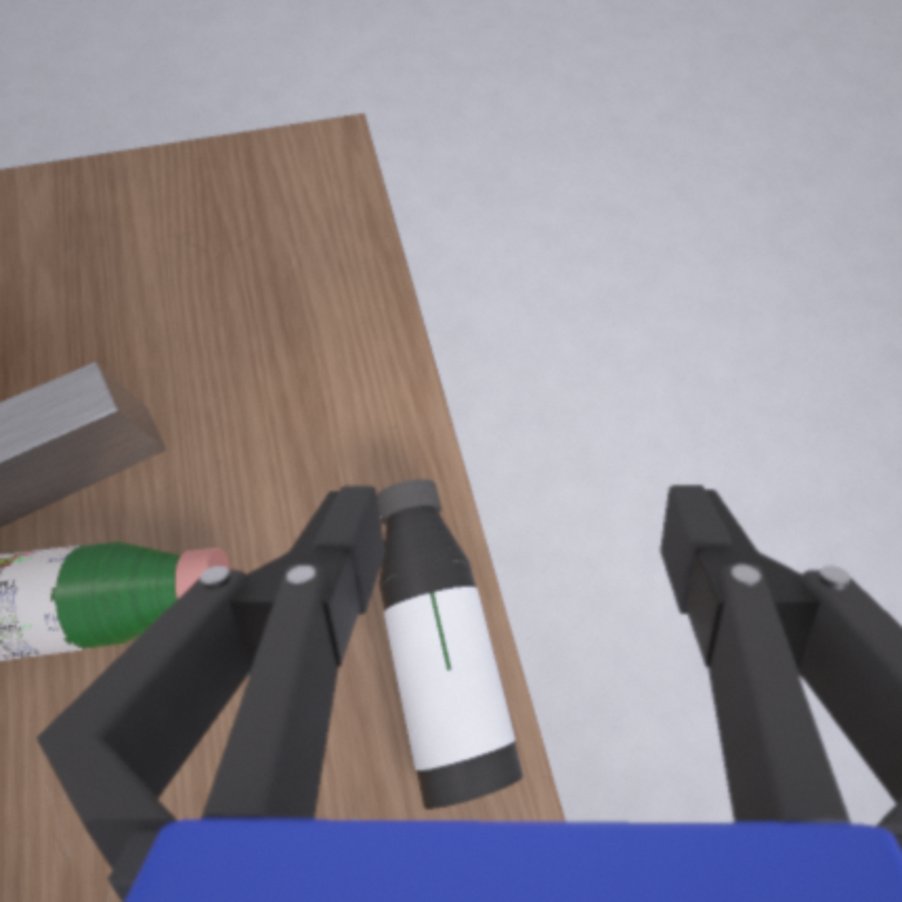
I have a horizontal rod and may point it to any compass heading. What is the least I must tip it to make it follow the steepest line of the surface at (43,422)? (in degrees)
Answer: Approximately 0°
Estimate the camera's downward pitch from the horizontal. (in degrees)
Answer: Approximately 68°
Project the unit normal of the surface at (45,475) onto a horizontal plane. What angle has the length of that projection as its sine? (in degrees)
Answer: Approximately 90°
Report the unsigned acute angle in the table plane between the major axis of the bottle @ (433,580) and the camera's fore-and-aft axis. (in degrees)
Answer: Approximately 9°
